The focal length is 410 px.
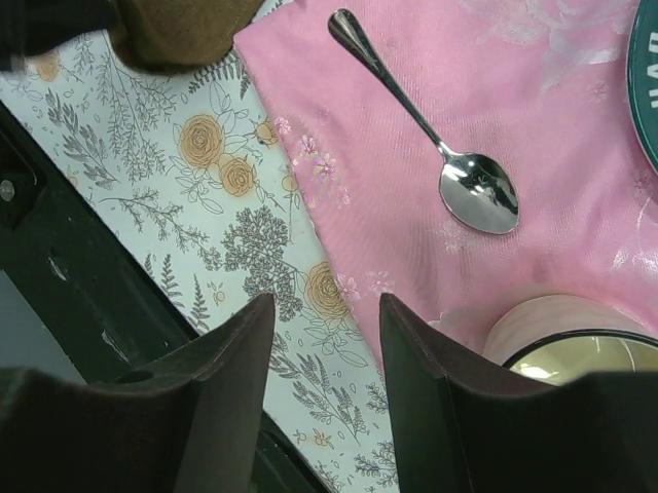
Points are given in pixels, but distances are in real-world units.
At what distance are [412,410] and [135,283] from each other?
0.31 m

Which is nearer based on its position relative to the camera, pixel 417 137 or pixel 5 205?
pixel 417 137

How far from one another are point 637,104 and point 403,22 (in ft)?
0.43

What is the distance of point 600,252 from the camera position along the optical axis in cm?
20.8

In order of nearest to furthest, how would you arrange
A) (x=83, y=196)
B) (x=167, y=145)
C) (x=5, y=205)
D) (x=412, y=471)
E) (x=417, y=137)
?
(x=412, y=471) → (x=417, y=137) → (x=167, y=145) → (x=83, y=196) → (x=5, y=205)

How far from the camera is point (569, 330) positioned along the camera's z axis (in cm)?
15.1

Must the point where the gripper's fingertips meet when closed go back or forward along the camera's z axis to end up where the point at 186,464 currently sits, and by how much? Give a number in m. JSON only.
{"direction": "back", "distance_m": 0.085}

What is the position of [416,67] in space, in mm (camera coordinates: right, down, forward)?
(52, -109, 238)

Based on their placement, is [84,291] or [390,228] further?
[84,291]

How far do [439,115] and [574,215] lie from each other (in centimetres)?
9.2

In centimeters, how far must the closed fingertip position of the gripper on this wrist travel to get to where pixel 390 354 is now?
3.6

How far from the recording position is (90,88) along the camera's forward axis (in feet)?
1.09

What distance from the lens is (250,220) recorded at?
291 mm

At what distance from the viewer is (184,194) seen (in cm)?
30.9

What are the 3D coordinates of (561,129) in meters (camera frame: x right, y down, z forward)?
(0.122, -0.064, 0.211)

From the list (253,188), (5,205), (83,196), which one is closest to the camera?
(253,188)

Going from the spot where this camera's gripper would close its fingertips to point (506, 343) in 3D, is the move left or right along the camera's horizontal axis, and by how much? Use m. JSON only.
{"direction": "right", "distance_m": 0.081}

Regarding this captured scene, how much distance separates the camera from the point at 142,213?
12.77 inches

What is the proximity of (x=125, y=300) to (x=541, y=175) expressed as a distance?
1.062ft

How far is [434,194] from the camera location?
0.783 feet

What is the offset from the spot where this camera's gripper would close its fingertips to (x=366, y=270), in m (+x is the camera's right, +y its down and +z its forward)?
(0.024, -0.007, 0.097)

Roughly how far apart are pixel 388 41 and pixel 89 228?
0.945ft

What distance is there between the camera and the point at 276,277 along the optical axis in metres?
0.29

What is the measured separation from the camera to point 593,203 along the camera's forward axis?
20.7 centimetres

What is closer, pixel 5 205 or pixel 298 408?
pixel 298 408

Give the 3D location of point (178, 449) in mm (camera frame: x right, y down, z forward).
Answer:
(-22, 29, 58)

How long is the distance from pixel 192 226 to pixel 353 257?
0.447ft
